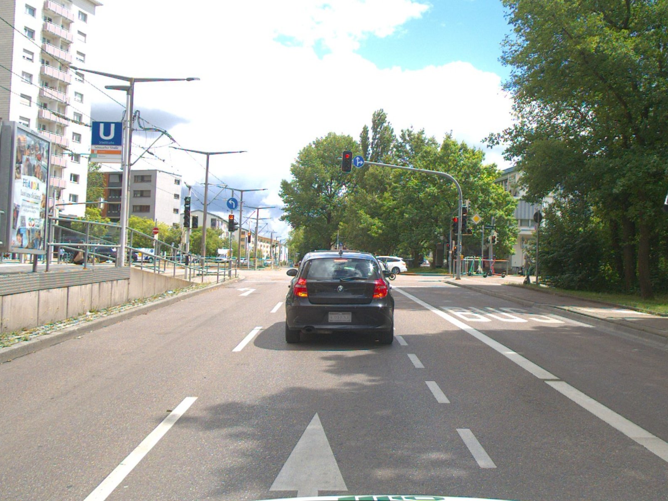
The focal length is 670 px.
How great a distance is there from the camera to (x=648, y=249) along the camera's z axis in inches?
965

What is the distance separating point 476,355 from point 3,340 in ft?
21.7

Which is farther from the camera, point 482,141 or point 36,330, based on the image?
point 482,141

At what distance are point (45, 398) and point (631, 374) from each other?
6.71 m

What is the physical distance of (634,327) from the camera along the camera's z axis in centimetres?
1256

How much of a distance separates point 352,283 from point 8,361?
4.70 meters

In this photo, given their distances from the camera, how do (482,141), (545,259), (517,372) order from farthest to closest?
1. (545,259)
2. (482,141)
3. (517,372)

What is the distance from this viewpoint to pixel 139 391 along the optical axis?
7.04 m

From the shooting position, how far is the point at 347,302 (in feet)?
33.0

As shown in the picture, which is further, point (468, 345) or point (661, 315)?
point (661, 315)

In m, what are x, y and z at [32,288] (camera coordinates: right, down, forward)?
(-4.72, 0.57, 10.74)

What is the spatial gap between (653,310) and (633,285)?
29.9 feet

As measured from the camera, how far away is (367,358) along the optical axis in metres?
9.26

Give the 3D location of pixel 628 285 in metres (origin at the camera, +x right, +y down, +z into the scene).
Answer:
(10.98, 1.24, 24.84)

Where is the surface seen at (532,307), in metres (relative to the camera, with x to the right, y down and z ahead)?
(5.51, 1.51, 18.54)

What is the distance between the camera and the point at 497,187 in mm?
66755

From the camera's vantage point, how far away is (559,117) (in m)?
24.8

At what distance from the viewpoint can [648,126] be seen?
20.4 metres

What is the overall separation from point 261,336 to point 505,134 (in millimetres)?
13524

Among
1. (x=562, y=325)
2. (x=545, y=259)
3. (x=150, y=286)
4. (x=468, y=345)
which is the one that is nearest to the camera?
(x=468, y=345)

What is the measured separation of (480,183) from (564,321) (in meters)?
47.4

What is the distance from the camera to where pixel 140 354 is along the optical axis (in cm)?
951

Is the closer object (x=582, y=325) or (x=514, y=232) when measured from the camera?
(x=582, y=325)
